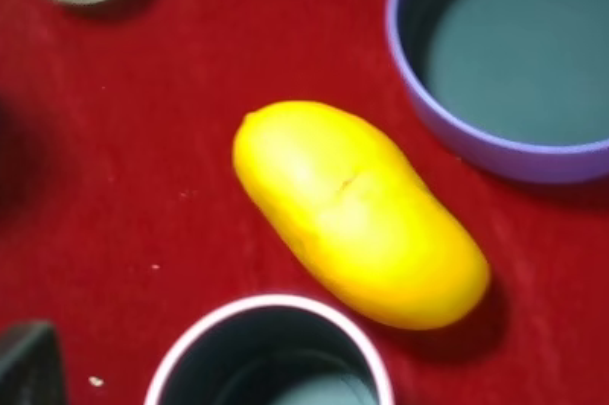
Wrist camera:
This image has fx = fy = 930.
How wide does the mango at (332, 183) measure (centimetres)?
5.7cm.

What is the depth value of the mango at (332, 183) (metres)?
0.361m.

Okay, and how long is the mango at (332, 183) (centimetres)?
11.6cm.

